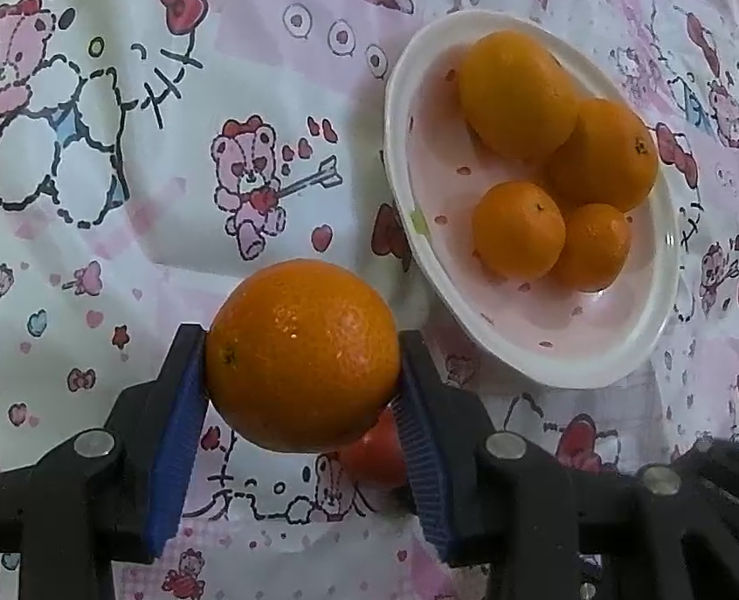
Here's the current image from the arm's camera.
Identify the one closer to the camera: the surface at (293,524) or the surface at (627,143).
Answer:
the surface at (293,524)
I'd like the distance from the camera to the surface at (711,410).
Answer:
about 0.292 m
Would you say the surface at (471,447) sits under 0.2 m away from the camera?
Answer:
yes
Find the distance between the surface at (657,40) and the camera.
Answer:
about 0.339 m
